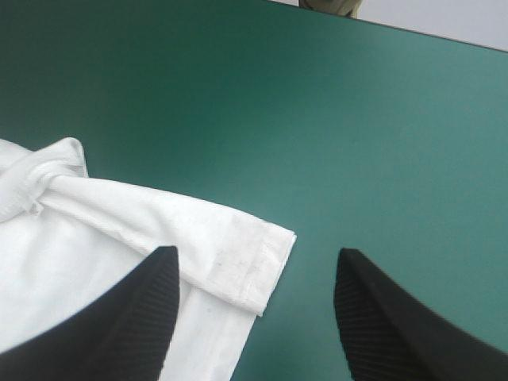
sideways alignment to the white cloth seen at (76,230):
Left 15 cm
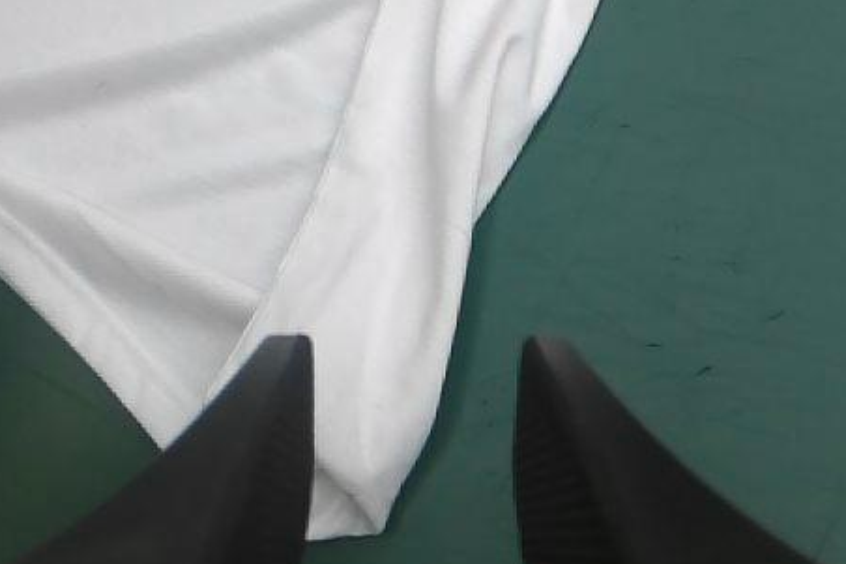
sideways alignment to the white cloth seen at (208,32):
Left 9 cm
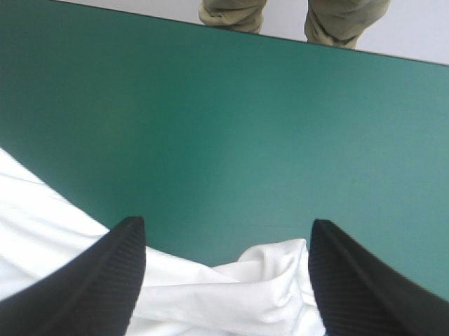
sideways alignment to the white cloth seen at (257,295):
Right 2 cm
